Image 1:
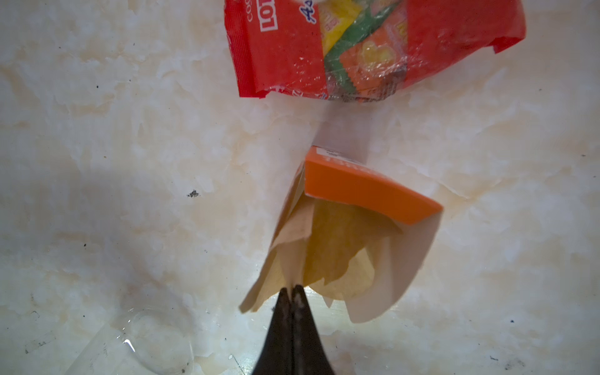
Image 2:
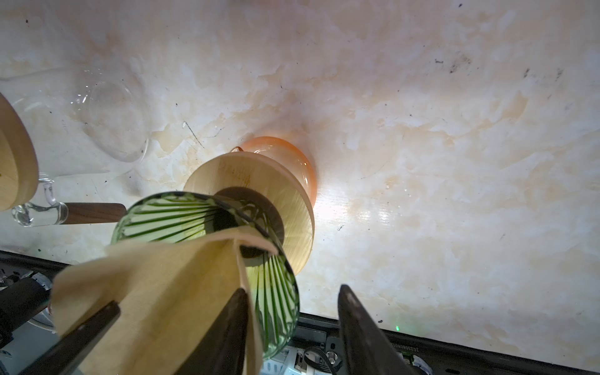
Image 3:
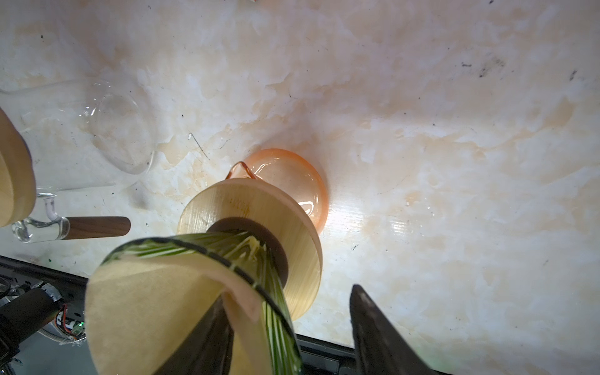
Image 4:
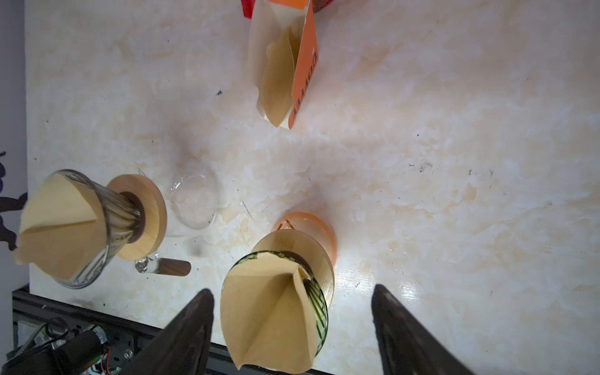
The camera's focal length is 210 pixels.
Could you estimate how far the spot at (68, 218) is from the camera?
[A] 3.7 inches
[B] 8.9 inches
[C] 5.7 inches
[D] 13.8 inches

B

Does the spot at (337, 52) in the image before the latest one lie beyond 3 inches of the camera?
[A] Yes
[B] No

A

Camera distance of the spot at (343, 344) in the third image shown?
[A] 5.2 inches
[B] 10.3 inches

B

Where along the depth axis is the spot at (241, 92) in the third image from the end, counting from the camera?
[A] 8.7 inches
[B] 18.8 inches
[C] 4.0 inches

A

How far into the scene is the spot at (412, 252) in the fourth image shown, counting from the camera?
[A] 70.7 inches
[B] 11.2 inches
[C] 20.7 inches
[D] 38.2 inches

B

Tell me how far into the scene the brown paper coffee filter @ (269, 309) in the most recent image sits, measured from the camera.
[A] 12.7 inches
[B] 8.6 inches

B

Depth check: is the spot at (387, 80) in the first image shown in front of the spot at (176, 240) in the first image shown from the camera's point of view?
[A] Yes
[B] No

A

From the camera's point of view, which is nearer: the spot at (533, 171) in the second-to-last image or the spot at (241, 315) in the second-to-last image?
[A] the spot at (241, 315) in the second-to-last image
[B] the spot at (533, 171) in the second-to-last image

A

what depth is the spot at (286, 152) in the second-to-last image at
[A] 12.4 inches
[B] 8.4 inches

B

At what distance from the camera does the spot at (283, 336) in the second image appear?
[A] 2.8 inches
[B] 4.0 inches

B

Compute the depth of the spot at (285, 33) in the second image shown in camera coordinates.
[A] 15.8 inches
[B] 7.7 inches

B

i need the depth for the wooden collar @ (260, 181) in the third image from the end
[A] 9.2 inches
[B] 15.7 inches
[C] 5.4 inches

C

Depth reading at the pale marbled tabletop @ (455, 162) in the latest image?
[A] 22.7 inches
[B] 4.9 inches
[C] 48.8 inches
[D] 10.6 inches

D

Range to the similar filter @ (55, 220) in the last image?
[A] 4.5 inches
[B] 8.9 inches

B

